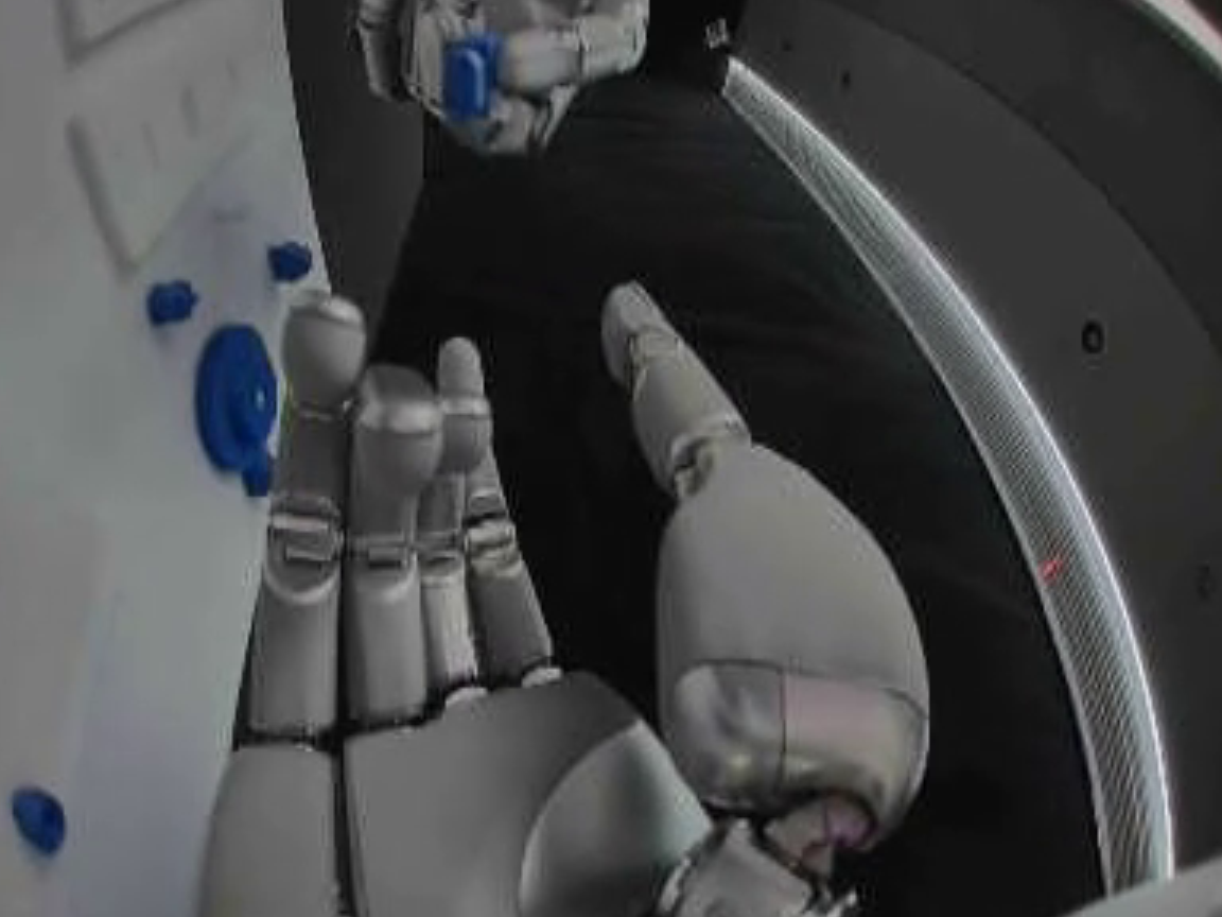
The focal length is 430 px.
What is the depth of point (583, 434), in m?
0.86
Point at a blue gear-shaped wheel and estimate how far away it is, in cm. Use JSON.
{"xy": [237, 383], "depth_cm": 17.3}
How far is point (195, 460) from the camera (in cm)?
15.9
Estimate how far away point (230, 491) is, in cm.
19.1
